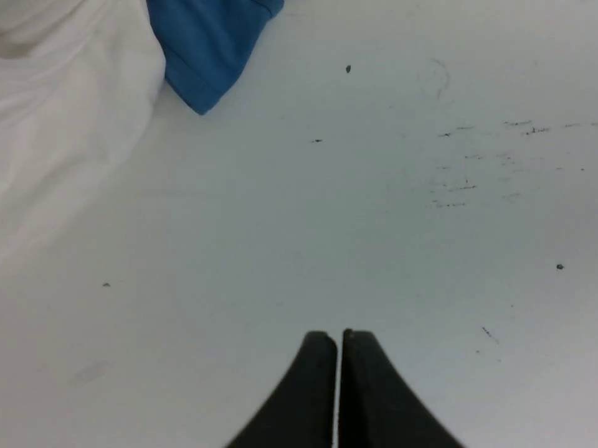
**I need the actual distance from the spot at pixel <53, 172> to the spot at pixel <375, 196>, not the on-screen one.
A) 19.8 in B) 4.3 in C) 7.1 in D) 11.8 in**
C) 7.1 in

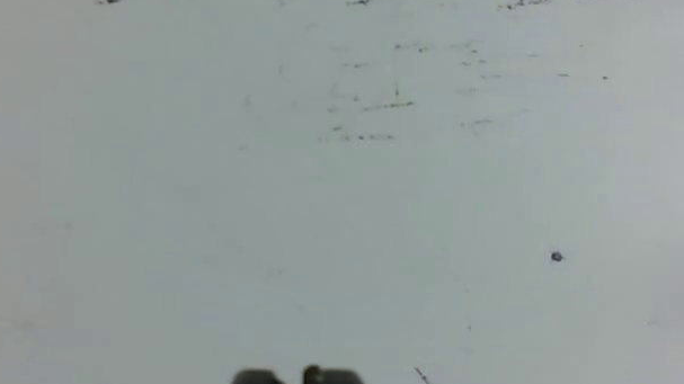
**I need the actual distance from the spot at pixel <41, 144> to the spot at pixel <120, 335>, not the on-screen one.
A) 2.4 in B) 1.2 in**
A) 2.4 in

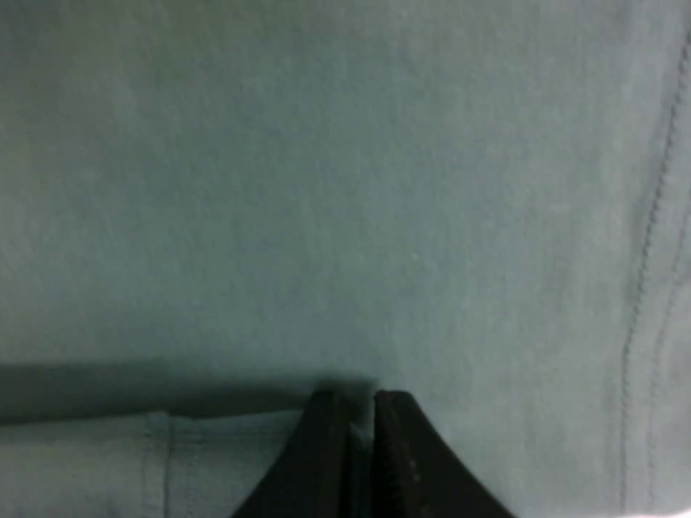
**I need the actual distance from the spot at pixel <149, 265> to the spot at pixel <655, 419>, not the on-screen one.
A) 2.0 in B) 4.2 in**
B) 4.2 in

